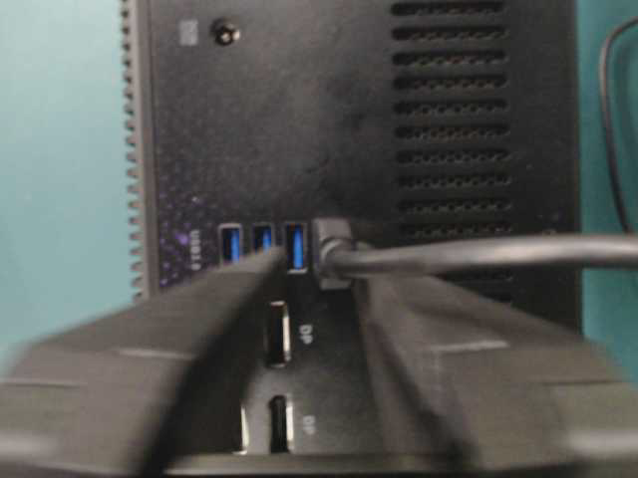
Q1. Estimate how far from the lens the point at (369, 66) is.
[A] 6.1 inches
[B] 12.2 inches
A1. [A]

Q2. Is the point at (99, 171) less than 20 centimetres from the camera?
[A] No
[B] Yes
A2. [A]

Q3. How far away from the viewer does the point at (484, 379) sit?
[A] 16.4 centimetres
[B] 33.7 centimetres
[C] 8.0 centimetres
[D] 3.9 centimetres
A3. [C]

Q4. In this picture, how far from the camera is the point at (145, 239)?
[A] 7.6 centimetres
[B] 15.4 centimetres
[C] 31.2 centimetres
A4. [B]

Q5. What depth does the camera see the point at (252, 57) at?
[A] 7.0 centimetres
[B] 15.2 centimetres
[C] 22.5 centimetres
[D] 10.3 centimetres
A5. [B]

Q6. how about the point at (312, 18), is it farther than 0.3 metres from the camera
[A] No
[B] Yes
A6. [A]

